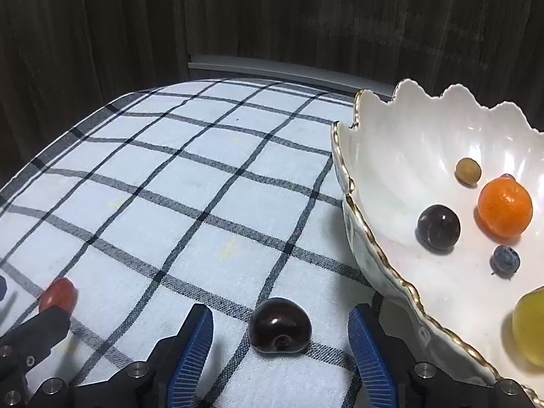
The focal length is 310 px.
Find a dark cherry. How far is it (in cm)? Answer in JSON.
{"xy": [281, 326], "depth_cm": 13.1}
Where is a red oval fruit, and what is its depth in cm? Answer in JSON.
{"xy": [58, 294], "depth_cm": 13.8}
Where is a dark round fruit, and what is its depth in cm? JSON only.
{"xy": [438, 228], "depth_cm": 16.9}
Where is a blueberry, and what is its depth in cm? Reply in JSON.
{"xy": [505, 260], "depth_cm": 15.8}
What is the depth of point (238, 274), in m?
0.17
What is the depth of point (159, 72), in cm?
69.4
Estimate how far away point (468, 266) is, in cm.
17.0
